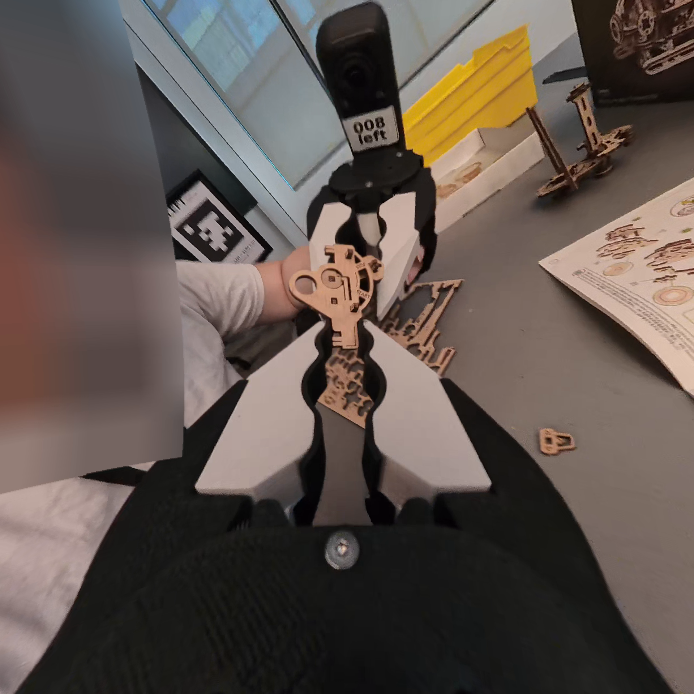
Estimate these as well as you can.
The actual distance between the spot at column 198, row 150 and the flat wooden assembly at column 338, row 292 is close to 61.4 inches.
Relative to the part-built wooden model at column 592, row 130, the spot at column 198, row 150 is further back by 40.3 inches.
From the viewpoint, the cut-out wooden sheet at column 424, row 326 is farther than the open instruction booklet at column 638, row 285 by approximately 4.9 inches.
